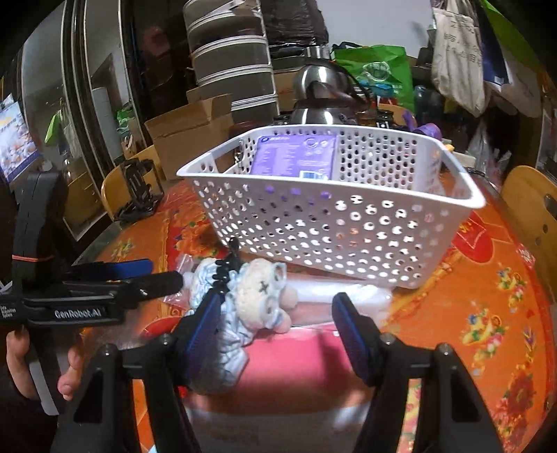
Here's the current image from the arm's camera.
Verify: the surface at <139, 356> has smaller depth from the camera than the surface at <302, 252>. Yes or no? Yes
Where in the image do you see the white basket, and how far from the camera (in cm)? <334, 227>, 16.6 cm
